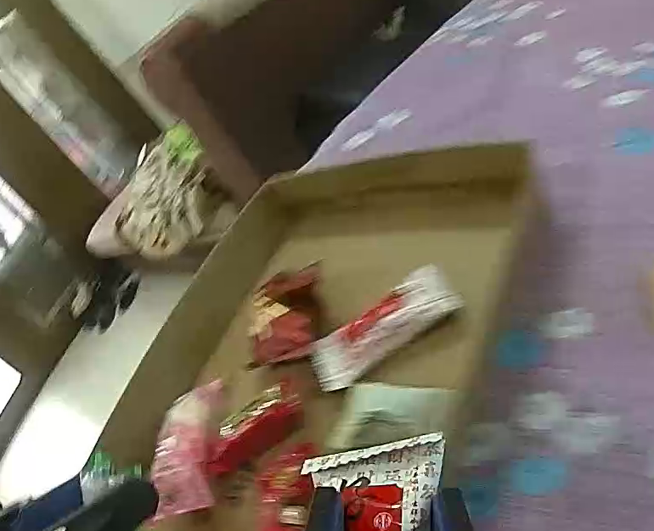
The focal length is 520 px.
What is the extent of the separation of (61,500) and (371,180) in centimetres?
26.0

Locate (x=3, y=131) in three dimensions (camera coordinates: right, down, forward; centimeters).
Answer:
(-189.9, -88.1, 259.0)

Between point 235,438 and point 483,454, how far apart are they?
121 millimetres

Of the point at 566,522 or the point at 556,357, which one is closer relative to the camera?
the point at 566,522

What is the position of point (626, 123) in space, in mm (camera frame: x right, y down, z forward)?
(188, -102, 291)

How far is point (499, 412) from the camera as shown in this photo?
0.203m

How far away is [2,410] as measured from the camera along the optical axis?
8.479 ft

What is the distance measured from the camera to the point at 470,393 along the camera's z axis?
0.190m

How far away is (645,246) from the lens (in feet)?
0.721

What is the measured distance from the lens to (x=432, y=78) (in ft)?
1.572

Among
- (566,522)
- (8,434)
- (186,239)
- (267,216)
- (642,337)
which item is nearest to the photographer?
(566,522)

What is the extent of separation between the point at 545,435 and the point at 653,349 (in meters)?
0.059

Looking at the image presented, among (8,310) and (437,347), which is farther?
(8,310)

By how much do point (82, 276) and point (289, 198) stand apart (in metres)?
2.968

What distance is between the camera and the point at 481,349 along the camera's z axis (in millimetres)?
194

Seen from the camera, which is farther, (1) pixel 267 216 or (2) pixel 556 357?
(1) pixel 267 216

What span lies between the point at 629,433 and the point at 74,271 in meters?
3.228

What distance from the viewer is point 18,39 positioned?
2.592 metres

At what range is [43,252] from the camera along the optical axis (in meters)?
2.808

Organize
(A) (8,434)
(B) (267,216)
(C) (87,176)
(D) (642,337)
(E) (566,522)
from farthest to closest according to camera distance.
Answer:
1. (C) (87,176)
2. (A) (8,434)
3. (B) (267,216)
4. (D) (642,337)
5. (E) (566,522)

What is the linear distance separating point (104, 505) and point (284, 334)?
0.130 metres

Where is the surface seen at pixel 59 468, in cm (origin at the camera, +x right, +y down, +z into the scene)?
(-126.1, 86.5, 204.6)

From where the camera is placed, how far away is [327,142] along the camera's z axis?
0.479m
